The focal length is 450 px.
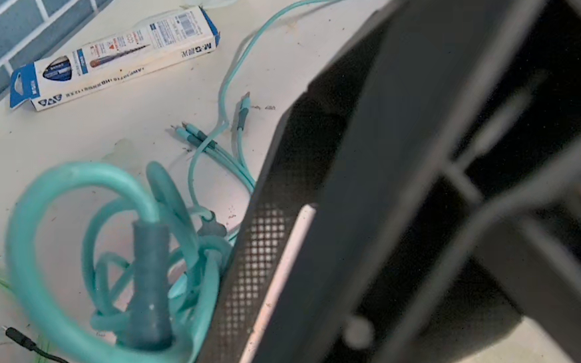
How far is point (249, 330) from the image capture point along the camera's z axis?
3.67 inches

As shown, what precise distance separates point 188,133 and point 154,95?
0.197 feet

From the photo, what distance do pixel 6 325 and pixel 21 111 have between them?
8.02 inches

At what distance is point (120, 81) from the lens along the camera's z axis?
0.417m

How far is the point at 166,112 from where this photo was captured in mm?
401

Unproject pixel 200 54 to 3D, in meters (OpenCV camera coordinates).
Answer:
(-0.091, -0.113, 0.442)

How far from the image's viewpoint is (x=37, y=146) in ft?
1.221

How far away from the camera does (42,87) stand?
1.274ft

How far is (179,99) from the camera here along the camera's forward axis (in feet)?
1.343

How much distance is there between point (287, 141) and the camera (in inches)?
3.89

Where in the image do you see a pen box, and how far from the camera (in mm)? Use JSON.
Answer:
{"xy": [115, 65], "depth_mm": 407}

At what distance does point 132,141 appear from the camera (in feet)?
1.249

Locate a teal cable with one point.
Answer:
(53, 241)

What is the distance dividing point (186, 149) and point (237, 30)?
14.6 cm

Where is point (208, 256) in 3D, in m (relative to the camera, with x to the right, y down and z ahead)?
(-0.019, 0.016, 0.099)
